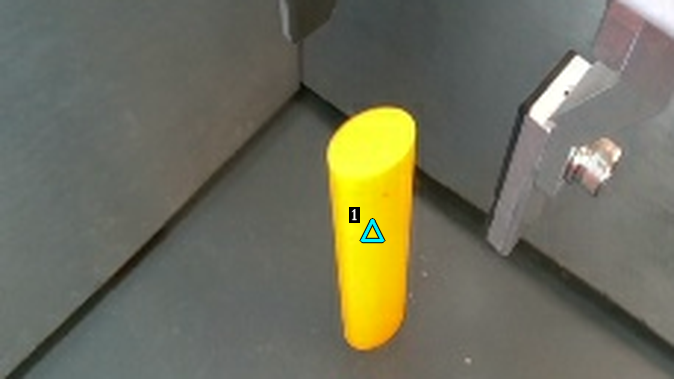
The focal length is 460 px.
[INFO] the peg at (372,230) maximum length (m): 0.100
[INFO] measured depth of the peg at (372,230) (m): 0.176
